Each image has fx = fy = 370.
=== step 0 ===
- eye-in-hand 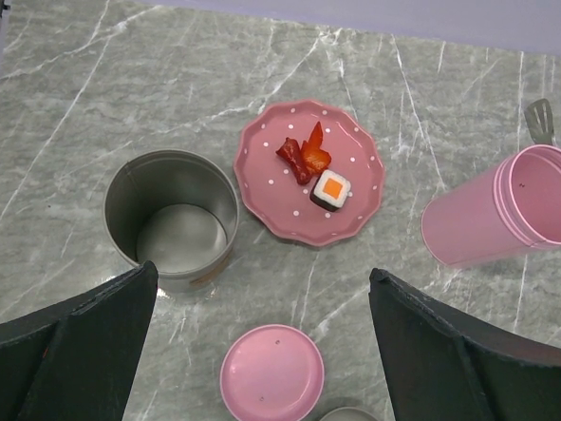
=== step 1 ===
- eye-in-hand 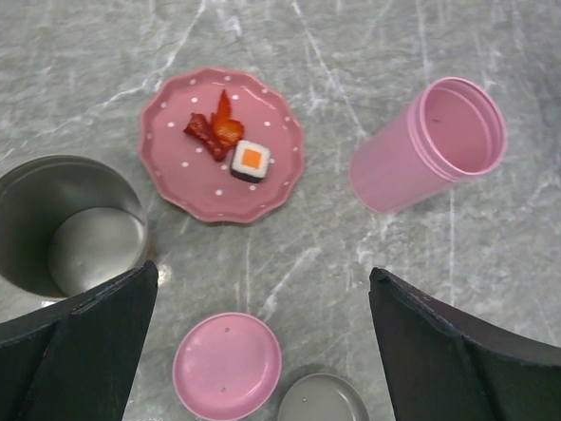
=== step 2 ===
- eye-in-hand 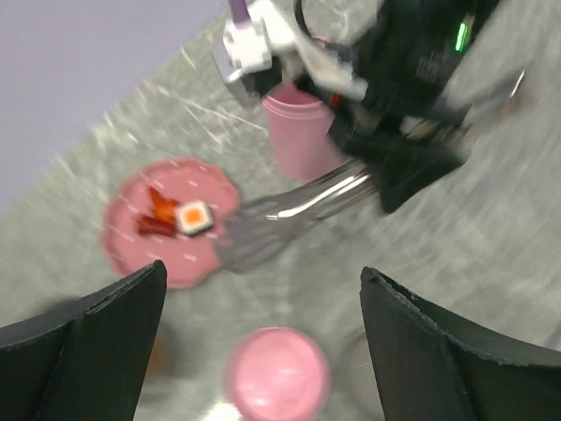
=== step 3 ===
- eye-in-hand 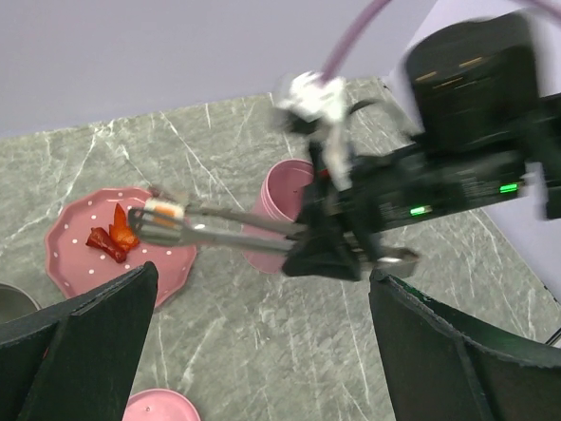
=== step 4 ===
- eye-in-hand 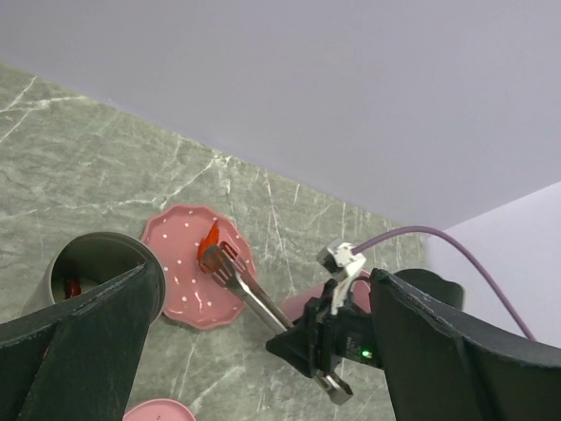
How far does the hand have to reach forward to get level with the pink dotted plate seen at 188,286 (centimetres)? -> Approximately 20.2 cm.
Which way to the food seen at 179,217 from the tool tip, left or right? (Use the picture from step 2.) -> Left.
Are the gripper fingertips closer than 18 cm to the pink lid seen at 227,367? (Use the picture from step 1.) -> Nope.
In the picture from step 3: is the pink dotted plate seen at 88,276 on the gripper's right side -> Nope.
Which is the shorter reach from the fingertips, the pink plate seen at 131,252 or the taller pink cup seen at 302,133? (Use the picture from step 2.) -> The taller pink cup.
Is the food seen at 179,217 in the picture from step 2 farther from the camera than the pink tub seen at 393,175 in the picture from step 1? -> Yep.
